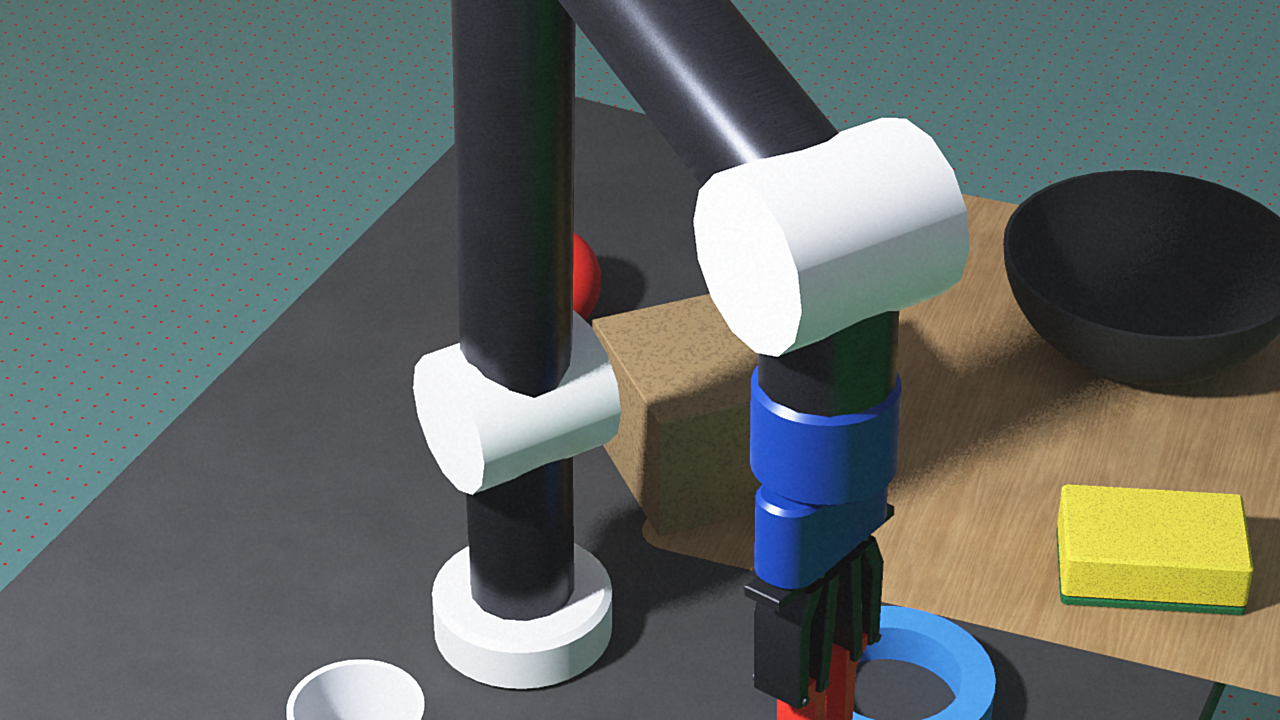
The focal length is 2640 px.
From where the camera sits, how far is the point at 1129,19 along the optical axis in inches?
151.26

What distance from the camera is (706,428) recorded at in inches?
60.84

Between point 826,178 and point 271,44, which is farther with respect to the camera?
point 271,44

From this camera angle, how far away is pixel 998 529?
158.9 centimetres

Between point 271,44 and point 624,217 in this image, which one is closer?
point 624,217

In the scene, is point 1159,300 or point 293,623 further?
point 1159,300

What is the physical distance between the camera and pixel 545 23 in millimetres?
1242

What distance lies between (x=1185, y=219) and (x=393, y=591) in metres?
0.610

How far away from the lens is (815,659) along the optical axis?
3.884ft

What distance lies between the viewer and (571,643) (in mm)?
1463

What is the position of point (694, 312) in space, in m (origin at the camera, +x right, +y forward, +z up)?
(0.033, 1.620, 0.029)

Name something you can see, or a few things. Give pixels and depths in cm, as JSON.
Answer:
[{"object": "sponge", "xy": [1153, 550], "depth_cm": 151.8}]

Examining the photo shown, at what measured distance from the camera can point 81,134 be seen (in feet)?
11.723

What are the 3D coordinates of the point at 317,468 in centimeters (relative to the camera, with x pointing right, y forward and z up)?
(-20.0, 163.3, -6.7)

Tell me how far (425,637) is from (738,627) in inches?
7.07

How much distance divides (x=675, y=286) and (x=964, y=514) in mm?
296

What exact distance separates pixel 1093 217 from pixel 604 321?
37.8 centimetres

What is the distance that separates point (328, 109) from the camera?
362.9 cm
